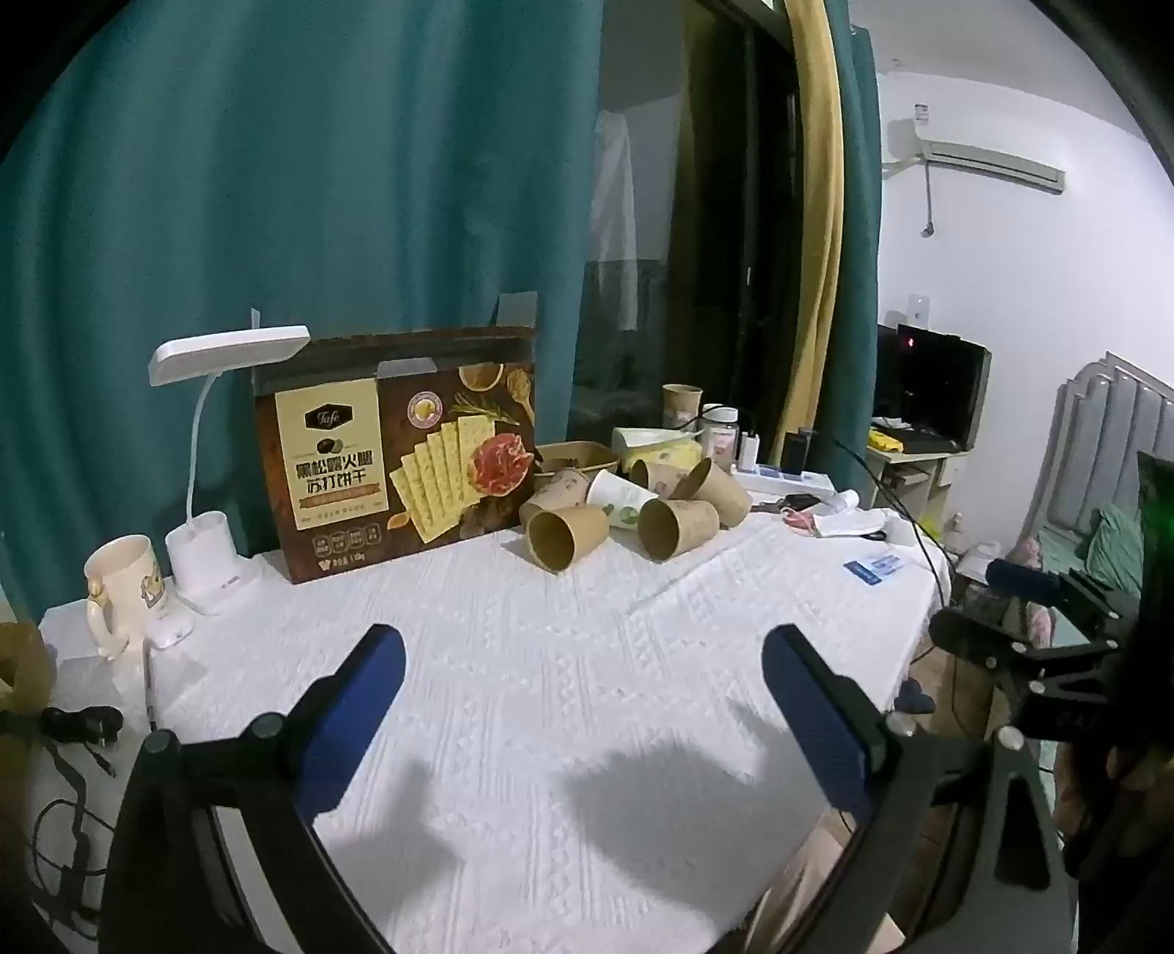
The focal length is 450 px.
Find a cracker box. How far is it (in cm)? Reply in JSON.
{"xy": [397, 445], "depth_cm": 45.8}
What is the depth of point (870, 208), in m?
0.873
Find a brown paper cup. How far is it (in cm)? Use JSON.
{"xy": [560, 538], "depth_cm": 52.1}
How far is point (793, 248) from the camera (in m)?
1.022
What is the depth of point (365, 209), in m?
0.419
